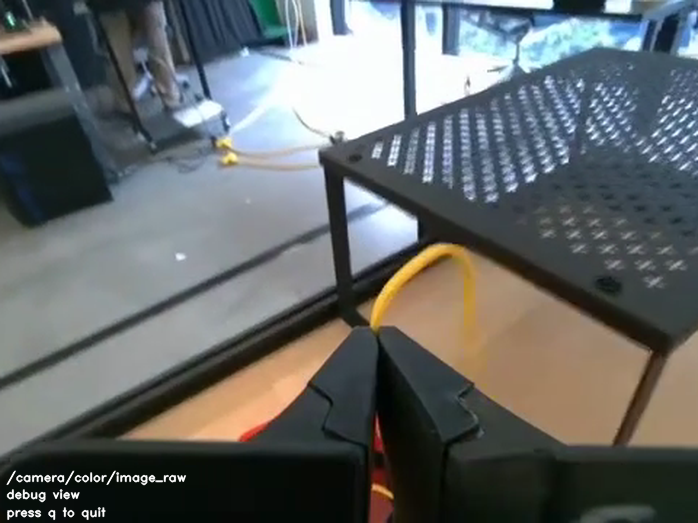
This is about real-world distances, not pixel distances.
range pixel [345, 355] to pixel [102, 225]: 8.3 ft
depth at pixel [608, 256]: 0.7 ft
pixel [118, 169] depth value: 9.1 ft
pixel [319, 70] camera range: 13.4 ft
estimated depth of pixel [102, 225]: 7.5 ft
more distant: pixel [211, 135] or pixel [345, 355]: pixel [211, 135]
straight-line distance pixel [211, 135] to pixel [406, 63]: 4.3 ft
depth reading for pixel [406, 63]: 9.1 ft
